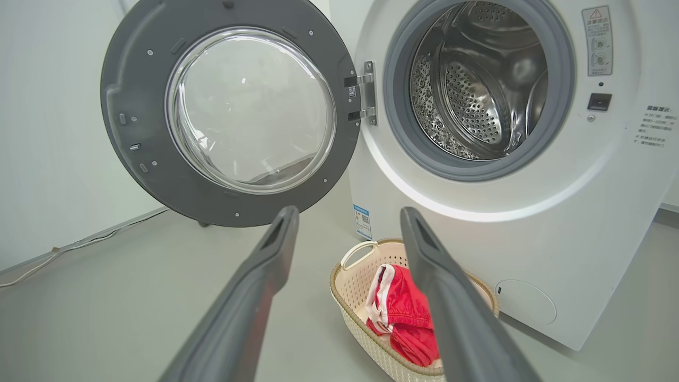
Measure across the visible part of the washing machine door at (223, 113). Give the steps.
Real size ≈ 43.8 cm
Endpoints: (102, 113), (360, 113)
Size in pixels = 360 - 102 = 258 px
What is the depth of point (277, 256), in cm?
7.7
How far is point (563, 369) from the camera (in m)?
0.43
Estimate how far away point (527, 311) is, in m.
0.48
